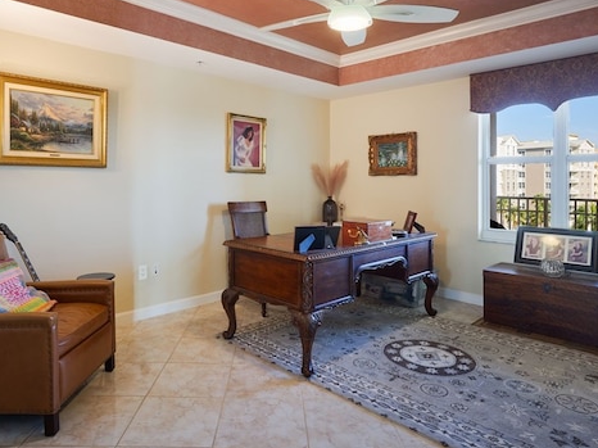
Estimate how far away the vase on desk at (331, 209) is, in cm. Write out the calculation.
Edges: (330, 196), (330, 225)
Actual size ≈ 34.8 cm
Size in the image = 225 − 196 = 29 px
Focal length ≈ 390 px
Depth = focal length × actual size / size in the image = 390 × 34.8 / 29 = 468.0 cm
